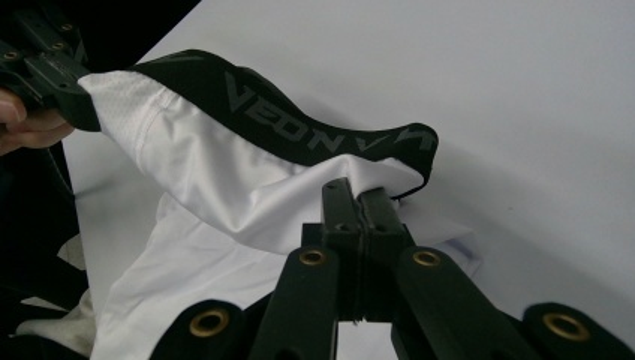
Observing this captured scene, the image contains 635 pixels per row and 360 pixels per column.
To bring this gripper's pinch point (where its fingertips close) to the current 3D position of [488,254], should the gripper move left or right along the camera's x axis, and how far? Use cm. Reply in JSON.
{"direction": "right", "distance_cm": 7.3}

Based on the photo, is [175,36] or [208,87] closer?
[208,87]

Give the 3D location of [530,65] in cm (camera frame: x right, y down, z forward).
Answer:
(13.0, -6.9, 19.6)

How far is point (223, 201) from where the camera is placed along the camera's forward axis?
5.45 inches

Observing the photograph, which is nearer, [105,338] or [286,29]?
[105,338]

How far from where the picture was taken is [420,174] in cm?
12.3

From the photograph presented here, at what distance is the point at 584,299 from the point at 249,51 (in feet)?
1.21

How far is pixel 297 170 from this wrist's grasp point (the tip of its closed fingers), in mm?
38

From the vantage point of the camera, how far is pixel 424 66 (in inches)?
9.23

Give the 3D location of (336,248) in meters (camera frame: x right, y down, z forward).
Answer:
(0.005, 0.016, 0.077)

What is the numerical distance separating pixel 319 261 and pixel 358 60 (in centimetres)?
23.7

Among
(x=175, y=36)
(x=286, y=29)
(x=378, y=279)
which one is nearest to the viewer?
(x=378, y=279)

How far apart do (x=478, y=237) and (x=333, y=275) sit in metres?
0.12

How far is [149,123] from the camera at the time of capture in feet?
0.50

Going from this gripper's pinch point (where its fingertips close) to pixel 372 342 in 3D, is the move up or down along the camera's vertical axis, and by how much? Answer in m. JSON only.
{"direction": "down", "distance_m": 0.073}

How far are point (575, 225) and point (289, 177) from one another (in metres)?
0.13

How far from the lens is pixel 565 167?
159 mm

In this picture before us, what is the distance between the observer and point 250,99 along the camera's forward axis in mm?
166

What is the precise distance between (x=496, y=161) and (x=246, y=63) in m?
0.29

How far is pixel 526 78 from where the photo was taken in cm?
19.3

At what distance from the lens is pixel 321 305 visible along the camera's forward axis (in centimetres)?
5.6

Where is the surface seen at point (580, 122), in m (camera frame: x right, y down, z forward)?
(0.136, -0.030, 0.166)

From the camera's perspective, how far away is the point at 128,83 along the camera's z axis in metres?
0.15

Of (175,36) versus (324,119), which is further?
(175,36)

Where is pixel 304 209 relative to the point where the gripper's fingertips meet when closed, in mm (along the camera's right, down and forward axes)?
(-14, 5, 17)

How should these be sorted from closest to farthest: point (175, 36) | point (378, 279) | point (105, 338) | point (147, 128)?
point (378, 279)
point (147, 128)
point (105, 338)
point (175, 36)

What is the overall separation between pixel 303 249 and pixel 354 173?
0.129ft
